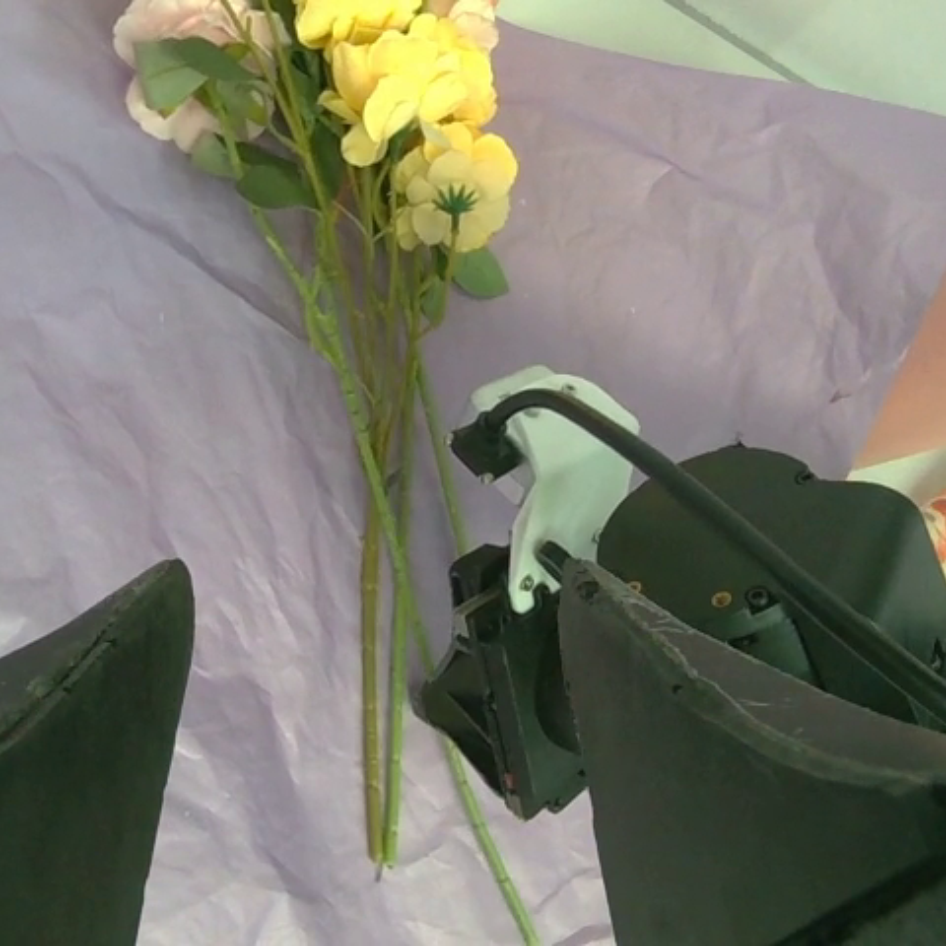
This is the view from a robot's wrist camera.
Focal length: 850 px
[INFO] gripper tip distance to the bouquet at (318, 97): 30 centimeters.
